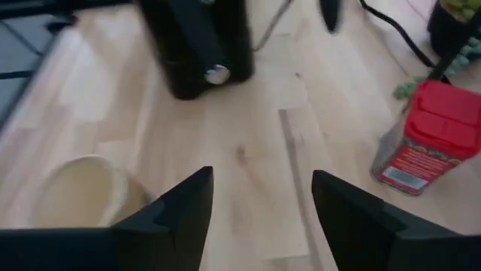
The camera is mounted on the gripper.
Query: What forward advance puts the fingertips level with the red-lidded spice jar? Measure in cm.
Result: 6.6cm
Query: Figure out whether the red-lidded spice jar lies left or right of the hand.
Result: Right
